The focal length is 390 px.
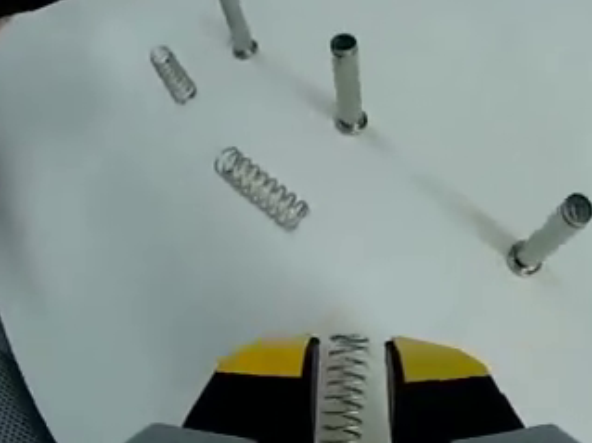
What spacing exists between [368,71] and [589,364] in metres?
0.20

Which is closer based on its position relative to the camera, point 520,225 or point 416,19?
point 520,225

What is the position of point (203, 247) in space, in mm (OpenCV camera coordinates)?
(-45, 13, 189)

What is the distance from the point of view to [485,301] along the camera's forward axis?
154 millimetres

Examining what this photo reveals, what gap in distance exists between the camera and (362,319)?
161 mm

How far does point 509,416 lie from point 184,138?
21.1 cm

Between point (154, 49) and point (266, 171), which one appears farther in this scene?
point (154, 49)

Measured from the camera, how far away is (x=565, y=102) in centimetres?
19.3

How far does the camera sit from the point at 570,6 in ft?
0.78

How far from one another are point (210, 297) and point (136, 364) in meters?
0.05

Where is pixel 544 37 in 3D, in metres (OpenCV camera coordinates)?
(0.178, -0.131, 0.221)

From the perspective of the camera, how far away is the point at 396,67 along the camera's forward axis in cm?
22.3

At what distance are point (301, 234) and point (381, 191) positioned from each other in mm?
44

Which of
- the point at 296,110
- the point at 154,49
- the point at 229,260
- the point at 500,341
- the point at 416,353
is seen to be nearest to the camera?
the point at 416,353

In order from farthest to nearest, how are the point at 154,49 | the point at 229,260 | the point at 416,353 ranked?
the point at 154,49 → the point at 229,260 → the point at 416,353

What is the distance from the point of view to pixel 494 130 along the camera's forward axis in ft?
0.63

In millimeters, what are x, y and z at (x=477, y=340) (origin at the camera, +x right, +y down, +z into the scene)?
(74, 51, 147)

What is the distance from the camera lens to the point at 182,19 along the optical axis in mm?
286

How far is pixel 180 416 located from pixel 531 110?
9.59 inches

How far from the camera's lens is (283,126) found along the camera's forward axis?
21.5 cm

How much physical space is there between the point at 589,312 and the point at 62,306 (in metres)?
0.26

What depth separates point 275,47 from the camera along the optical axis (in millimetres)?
249

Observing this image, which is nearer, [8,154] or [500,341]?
[500,341]
